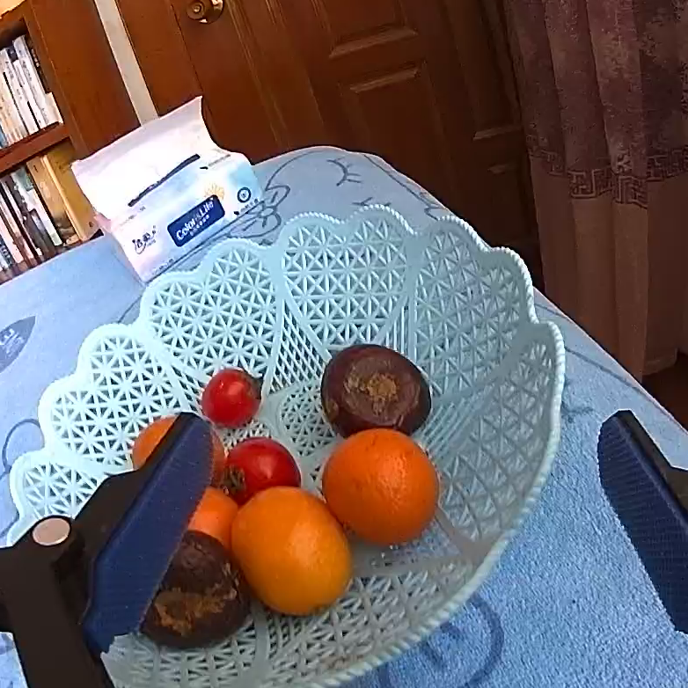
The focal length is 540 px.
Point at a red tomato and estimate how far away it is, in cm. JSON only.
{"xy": [232, 394], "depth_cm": 22.4}
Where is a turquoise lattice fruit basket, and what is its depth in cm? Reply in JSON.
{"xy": [452, 303], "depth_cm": 21.9}
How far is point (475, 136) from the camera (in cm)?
115.4
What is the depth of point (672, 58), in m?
0.68
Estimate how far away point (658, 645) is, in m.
0.11
